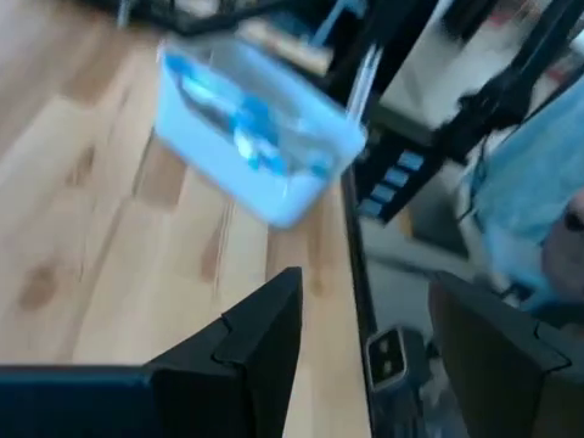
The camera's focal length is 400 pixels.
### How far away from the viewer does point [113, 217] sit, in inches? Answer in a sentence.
The distance between the lens and point [113, 217] is 13.3 in.

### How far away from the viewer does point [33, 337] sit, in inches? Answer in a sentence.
The distance between the lens and point [33, 337] is 10.2 in.

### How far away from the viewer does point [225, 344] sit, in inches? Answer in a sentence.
The distance between the lens and point [225, 344] is 2.6 in.

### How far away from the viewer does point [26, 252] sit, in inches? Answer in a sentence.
The distance between the lens and point [26, 252] is 11.4 in.

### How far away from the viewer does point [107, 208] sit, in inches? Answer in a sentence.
The distance between the lens and point [107, 208] is 13.4 in.

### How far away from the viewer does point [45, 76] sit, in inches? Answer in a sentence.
The distance between the lens and point [45, 76] is 16.1 in.

